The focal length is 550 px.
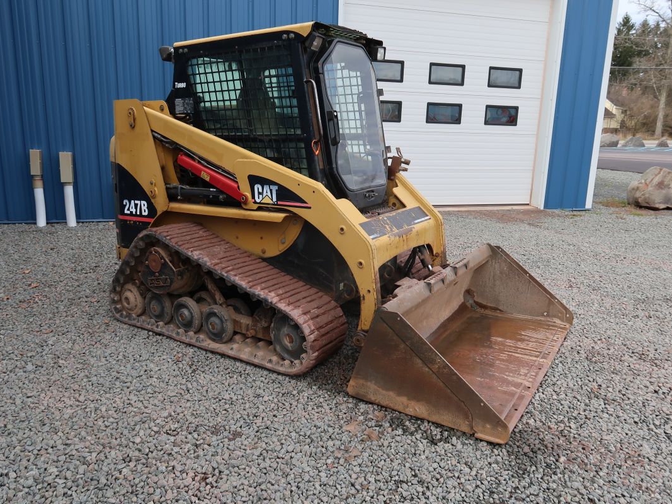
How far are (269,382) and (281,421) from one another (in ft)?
1.55

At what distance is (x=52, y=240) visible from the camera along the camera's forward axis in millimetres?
7211

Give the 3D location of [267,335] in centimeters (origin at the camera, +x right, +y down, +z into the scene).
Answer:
(-48, 58, 386)

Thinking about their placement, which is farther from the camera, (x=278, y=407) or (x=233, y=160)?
(x=233, y=160)

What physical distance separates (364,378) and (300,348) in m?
0.53

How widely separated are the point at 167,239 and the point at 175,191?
0.53 m

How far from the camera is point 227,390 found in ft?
11.3

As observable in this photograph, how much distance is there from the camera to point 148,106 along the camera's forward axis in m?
4.47

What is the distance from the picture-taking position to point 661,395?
3499 millimetres

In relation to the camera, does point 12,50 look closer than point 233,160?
No

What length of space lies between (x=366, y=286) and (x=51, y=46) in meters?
6.53

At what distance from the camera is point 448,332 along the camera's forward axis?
13.5ft

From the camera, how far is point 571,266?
6656 mm

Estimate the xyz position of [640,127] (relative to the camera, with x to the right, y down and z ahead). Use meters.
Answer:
(24.65, -10.06, 44.88)

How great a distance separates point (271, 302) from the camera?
11.7 feet

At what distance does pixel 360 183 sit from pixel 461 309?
1321 millimetres

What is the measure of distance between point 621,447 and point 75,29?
8068 millimetres

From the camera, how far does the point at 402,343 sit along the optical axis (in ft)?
10.1

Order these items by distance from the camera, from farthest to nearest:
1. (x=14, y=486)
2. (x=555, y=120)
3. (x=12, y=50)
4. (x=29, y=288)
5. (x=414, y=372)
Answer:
(x=555, y=120)
(x=12, y=50)
(x=29, y=288)
(x=414, y=372)
(x=14, y=486)

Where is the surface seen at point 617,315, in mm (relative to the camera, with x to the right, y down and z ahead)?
(2500, 568, 4927)

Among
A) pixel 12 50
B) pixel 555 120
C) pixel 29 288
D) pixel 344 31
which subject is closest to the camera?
pixel 344 31

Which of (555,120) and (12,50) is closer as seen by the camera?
(12,50)

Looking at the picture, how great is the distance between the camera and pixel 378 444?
114 inches
